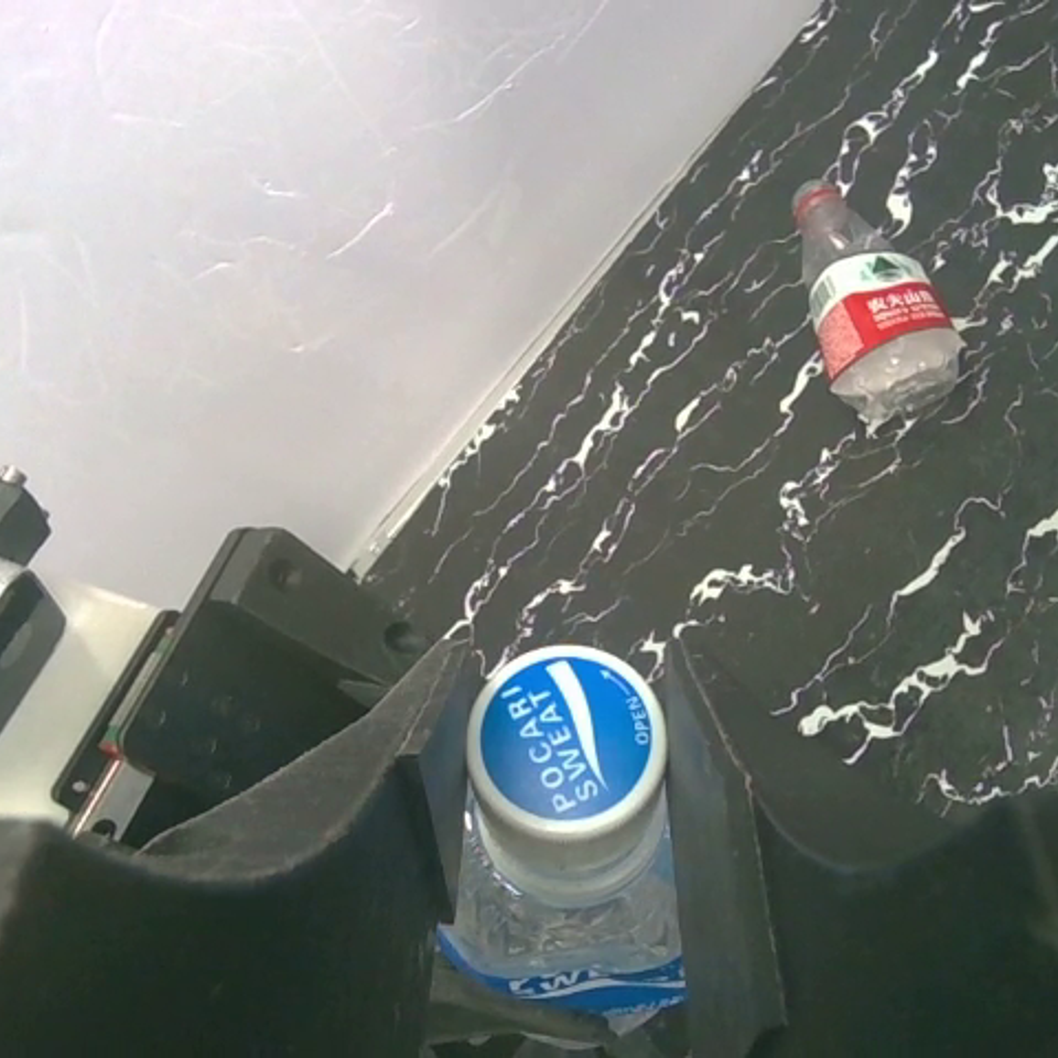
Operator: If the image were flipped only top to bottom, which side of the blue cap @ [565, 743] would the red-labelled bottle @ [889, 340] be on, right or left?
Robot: Right
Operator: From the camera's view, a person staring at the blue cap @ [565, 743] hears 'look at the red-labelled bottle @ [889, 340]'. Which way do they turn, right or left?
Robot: Right
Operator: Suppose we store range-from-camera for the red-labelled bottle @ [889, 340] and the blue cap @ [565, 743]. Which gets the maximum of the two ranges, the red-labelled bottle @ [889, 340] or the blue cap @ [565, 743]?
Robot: The red-labelled bottle
